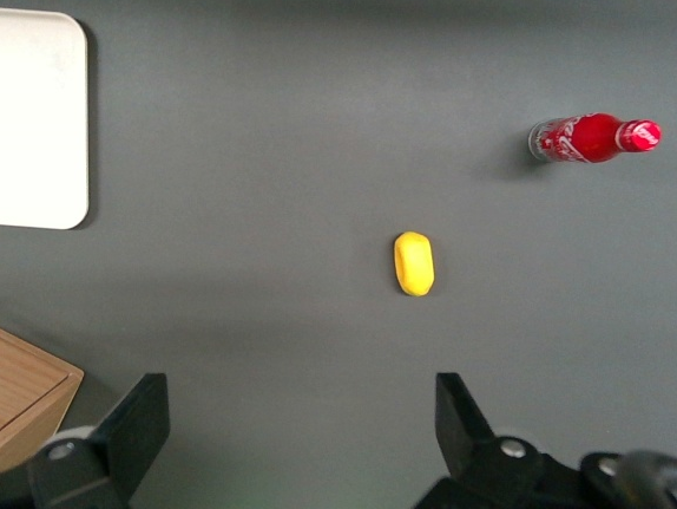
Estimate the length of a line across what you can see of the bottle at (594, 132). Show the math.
True size ≈ 4.8 cm
Opposite edges: (594, 113), (594, 162)
Size in pixels = 162 - 113 = 49 px
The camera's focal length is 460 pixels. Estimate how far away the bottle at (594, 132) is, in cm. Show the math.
Distance = focal length × true size / size in pixels = 460 × 4.8 / 49 = 45.1 cm
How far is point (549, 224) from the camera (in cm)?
59.1
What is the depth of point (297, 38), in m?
0.556
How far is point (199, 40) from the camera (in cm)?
55.6
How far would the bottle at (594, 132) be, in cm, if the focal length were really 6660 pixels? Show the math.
Distance = focal length × true size / size in pixels = 6660 × 4.8 / 49 = 652.4 cm
